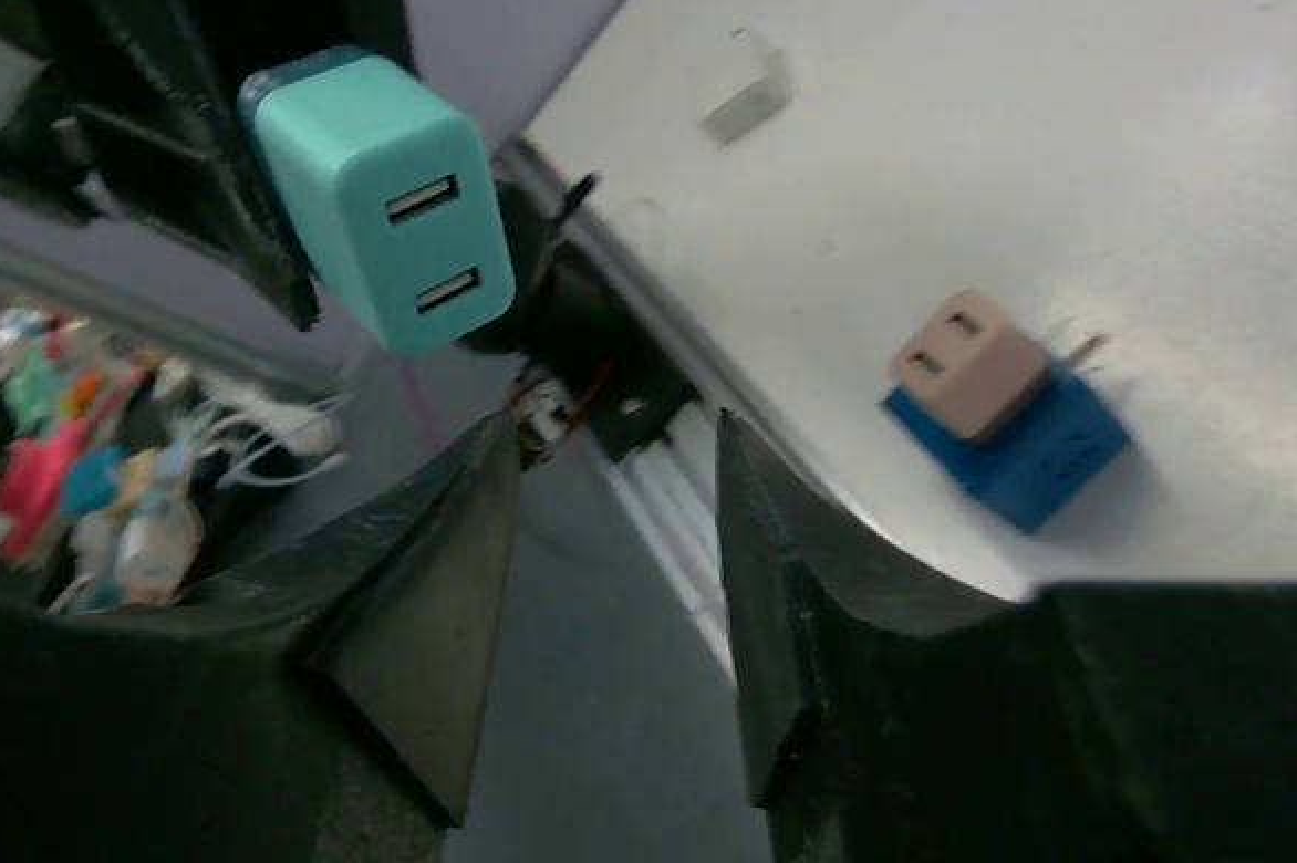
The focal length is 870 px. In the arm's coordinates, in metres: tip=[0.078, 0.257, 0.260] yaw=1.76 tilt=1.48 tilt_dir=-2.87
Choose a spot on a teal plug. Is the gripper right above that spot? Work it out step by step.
Teal plug: pixel (377, 167)
Where the gripper would land: (1114, 671)
Error right in the image ~ 0.002 m
Error up in the image ~ 0.024 m
Image right, in the arm's axes = (cos(yaw), sin(yaw)) = (cos(1.76), sin(1.76)) = (-0.188, 0.982)
Image up, in the arm's axes = (-sin(yaw), cos(yaw)) = (-0.982, -0.188)
Move = error right * image right + error up * image up = 0.002 * (-0.188, 0.982) + 0.024 * (-0.982, -0.188) = (-0.024, -0.003) m
Target = tip + move = (0.078, 0.257) + (-0.024, -0.003) = (0.054, 0.254) m
Distance to move = sqrt((-0.024)**2 + (-0.003)**2) = 0.024 m
Lined up (within 0.02 m)? 0.024 >= 0.02, so no
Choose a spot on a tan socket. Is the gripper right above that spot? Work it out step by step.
Tan socket: pixel (968, 366)
Where the gripper would land: (1114, 671)
Error right in the image ~ 0.009 m (measured in the arm's xy plane; from this camera angle, the point appears left of the landing spot)
Error up in the image ~ 0.078 m
Image right, in the arm's axes = (cos(yaw), sin(yaw)) = (cos(1.76), sin(1.76)) = (-0.188, 0.982)
Image up, in the arm's axes = (-sin(yaw), cos(yaw)) = (-0.982, -0.188)
Move = error right * image right + error up * image up = 0.009 * (-0.188, 0.982) + 0.078 * (-0.982, -0.188) = (-0.078, -0.006) m
Target = tip + move = (0.078, 0.257) + (-0.078, -0.006) = (0.000, 0.251) m
Distance to move = sqrt((-0.078)**2 + (-0.006)**2) = 0.078 m
Lined up (within 0.02 m)? 0.078 >= 0.02, so no
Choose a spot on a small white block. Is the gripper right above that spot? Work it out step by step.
Small white block: pixel (742, 89)
Where the gripper would land: (1114, 671)
Error right in the image ~ -0.119 m
Error up in the image ~ 0.368 m
Image right, in the arm's axes = (cos(yaw), sin(yaw)) = (cos(1.76), sin(1.76)) = (-0.188, 0.982)
Image up, in the arm's axes = (-sin(yaw), cos(yaw)) = (-0.982, -0.188)
Move = error right * image right + error up * image up = -0.119 * (-0.188, 0.982) + 0.368 * (-0.982, -0.188) = (-0.339, -0.186) m
Target = tip + move = (0.078, 0.257) + (-0.339, -0.186) = (-0.261, 0.071) m
Distance to move = sqrt((-0.339)**2 + (-0.186)**2) = 0.387 m
Lined up (within 0.02 m)? 0.387 >= 0.02, so no
